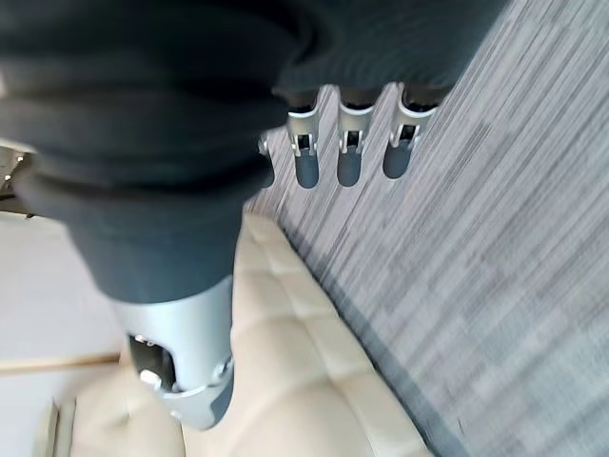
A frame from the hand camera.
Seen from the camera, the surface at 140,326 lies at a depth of 7.2 cm.
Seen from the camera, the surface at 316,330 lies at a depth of 75.1 cm.
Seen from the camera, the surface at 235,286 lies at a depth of 77.6 cm.
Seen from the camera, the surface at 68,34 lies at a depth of 4.6 cm.
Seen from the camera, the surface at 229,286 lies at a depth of 8.1 cm.
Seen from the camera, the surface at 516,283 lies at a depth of 52.4 cm.
